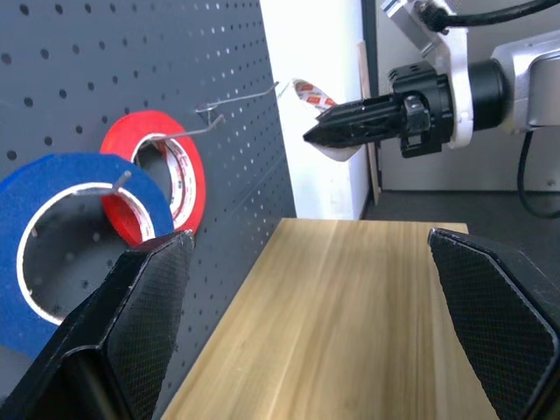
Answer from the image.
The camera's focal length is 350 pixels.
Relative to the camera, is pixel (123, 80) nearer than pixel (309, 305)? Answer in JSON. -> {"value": true}
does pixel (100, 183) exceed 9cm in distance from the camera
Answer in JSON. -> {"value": true}
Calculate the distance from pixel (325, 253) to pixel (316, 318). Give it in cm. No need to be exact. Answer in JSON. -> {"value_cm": 12}
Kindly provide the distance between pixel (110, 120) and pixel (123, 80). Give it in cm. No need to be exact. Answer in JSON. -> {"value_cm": 4}
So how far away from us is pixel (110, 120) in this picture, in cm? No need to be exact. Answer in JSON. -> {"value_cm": 26}
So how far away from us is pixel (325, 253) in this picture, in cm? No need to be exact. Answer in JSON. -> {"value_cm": 50}
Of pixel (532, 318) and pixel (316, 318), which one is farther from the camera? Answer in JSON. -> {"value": "pixel (316, 318)"}
